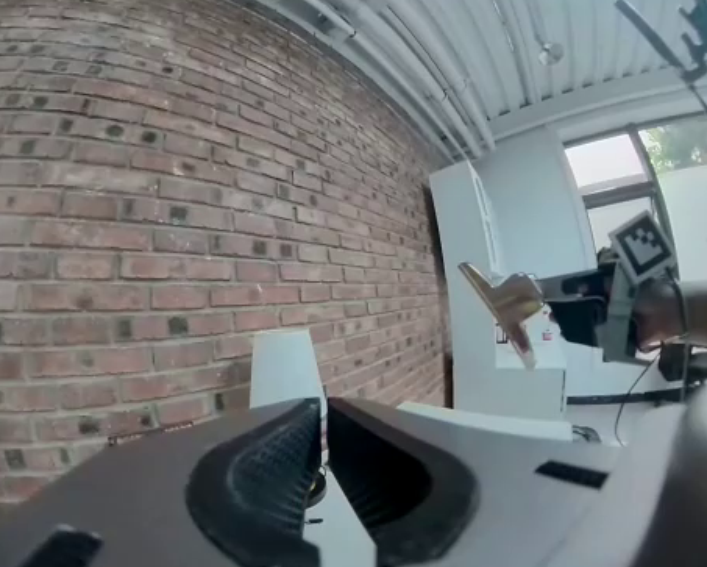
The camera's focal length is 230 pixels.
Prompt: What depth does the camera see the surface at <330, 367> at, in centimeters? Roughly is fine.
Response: 68 centimeters from the camera.

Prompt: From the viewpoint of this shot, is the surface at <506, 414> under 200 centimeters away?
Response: yes

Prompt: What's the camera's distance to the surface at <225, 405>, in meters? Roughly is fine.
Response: I'd say 0.44 meters.

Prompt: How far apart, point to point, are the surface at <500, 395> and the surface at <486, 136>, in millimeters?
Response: Looks like 2150 millimeters.

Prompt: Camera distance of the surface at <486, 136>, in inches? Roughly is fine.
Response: Estimated at 74 inches.

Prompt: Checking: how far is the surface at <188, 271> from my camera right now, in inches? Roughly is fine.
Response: Estimated at 16 inches.

